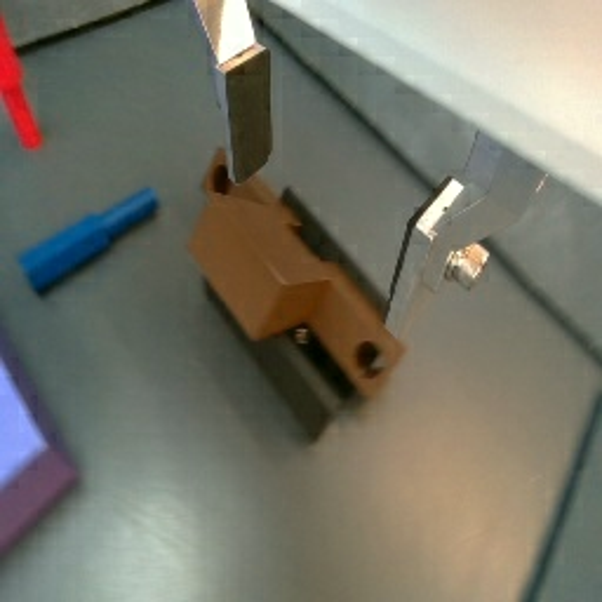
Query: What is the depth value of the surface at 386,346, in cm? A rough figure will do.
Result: about 24 cm
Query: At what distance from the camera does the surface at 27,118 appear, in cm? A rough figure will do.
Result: about 30 cm
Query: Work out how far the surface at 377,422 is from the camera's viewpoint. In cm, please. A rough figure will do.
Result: about 27 cm
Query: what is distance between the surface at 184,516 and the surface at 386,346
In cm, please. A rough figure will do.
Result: about 15 cm
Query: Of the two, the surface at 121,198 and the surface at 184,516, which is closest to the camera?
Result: the surface at 184,516
